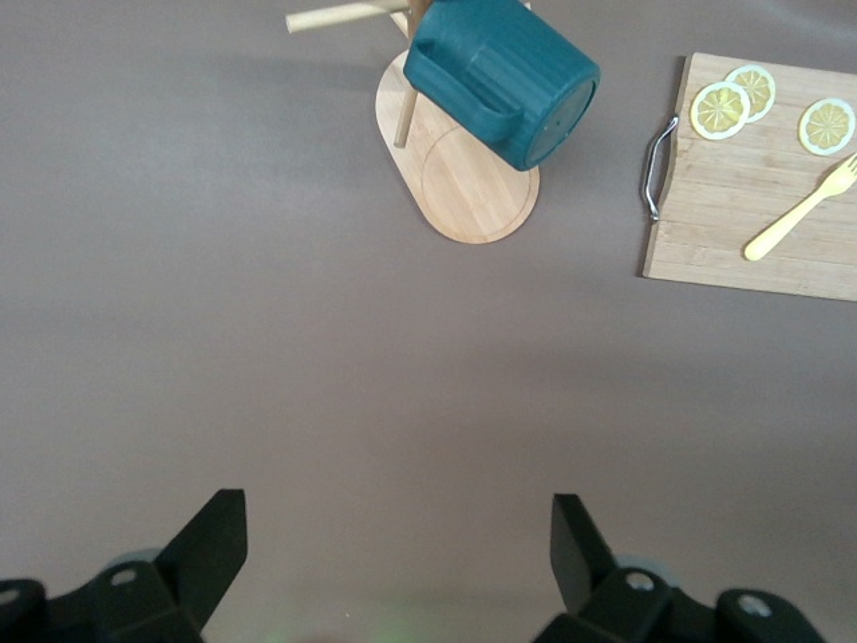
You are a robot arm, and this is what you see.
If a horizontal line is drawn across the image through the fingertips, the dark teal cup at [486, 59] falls above it.
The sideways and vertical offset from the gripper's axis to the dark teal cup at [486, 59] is 2in to the right and 8in up.
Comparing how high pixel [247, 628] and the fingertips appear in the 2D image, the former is lower.
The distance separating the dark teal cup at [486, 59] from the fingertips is 10in.
